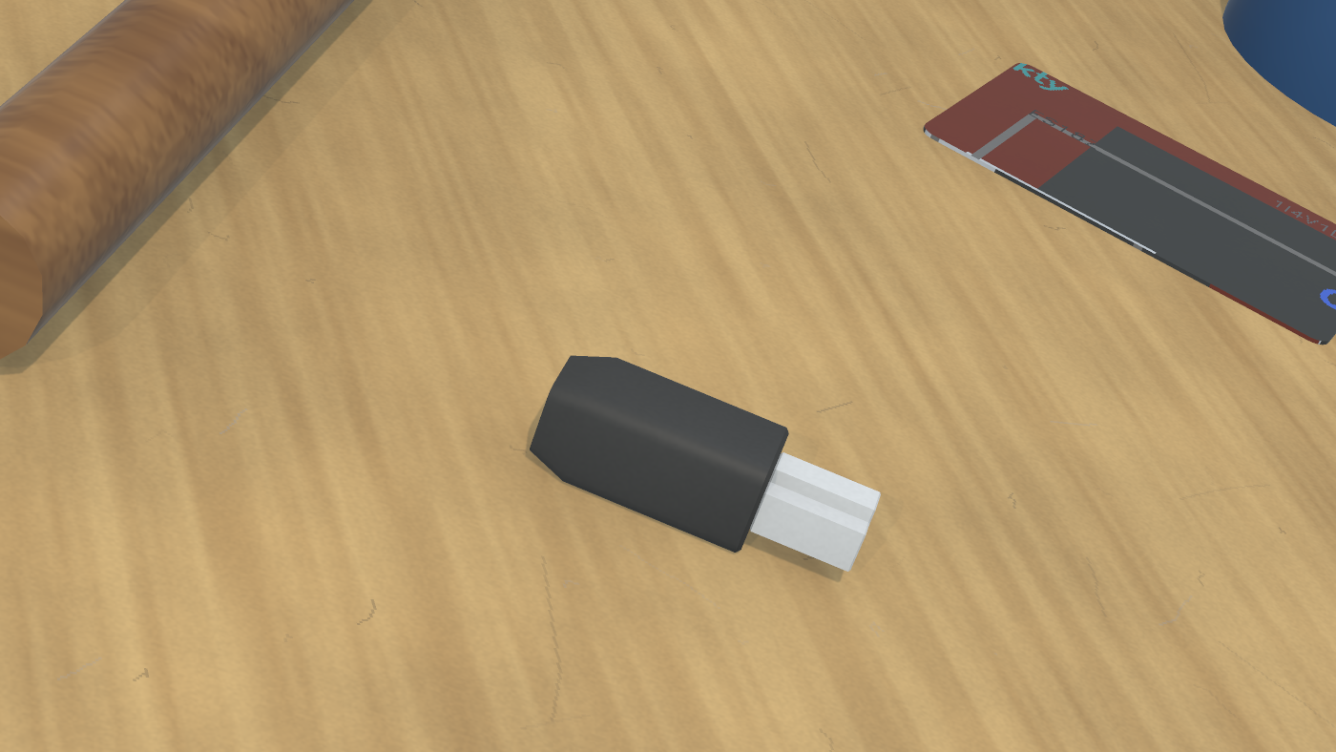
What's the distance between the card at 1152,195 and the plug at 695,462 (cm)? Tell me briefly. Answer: approx 18.2 cm
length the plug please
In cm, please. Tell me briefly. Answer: Probably 4.7 cm.
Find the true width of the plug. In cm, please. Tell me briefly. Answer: My estimate is 1.9 cm.
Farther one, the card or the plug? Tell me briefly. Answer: That's the card.
